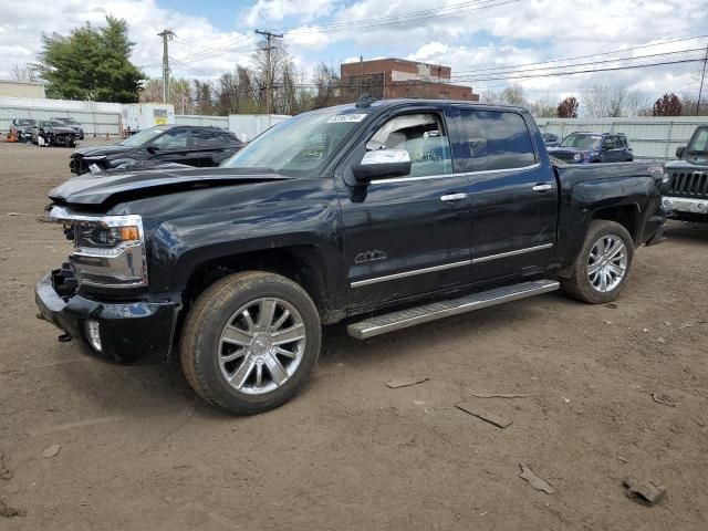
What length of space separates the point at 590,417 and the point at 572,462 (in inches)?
22.3

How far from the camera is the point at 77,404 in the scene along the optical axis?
12.2ft

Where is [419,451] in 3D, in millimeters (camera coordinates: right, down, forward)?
(357, 1012, 3160)

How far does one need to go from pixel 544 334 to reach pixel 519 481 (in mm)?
2259

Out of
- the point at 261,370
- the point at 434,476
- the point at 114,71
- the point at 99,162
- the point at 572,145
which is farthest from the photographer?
the point at 114,71

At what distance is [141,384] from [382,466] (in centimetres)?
189

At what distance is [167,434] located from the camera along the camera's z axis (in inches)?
133

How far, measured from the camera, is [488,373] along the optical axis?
417 centimetres

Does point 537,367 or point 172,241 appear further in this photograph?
point 537,367

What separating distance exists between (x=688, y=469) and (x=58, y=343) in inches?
174

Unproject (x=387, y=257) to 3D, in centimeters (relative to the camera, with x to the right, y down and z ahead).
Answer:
(23, -6, 402)

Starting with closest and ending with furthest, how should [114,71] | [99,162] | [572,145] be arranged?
[99,162] < [572,145] < [114,71]

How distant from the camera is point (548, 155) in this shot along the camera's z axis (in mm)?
5156

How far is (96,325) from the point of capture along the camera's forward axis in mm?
3201

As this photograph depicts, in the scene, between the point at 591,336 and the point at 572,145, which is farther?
the point at 572,145

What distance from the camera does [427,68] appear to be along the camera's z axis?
67312 millimetres

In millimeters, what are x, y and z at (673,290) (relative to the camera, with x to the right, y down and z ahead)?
(3479, 271, 6344)

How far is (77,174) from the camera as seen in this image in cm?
1276

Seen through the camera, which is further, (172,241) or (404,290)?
(404,290)

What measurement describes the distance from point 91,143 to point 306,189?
42.3m

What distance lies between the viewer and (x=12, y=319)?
5152 mm

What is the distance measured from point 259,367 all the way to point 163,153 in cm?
992

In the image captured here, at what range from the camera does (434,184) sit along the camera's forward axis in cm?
422
